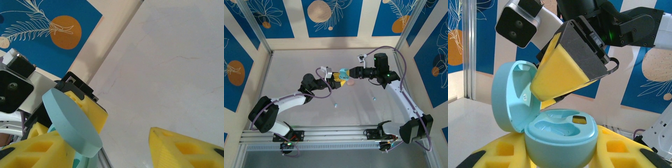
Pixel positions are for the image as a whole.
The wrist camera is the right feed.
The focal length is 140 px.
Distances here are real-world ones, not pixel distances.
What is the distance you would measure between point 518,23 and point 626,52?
0.557 metres

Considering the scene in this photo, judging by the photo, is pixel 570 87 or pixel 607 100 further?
pixel 607 100

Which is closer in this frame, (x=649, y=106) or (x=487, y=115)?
(x=487, y=115)

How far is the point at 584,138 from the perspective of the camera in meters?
0.062

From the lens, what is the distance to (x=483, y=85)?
733mm

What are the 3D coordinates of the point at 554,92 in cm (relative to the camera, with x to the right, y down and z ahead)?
(-0.4, 0.7, 9.7)

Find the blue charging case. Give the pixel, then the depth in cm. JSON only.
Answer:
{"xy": [560, 140], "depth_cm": 5.9}

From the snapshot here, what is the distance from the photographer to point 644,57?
0.589 metres

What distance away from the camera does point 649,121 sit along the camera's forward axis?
66.2cm

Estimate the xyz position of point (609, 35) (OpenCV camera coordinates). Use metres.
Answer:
(0.079, -0.076, 0.218)

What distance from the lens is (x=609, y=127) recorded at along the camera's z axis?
68.0 cm

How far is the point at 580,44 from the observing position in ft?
0.367

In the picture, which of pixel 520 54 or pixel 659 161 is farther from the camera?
pixel 520 54

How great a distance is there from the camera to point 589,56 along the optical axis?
11.3 centimetres

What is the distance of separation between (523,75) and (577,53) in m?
0.044

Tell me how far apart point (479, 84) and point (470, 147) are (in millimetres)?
406

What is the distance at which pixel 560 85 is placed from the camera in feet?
0.316

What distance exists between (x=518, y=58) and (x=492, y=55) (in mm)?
134
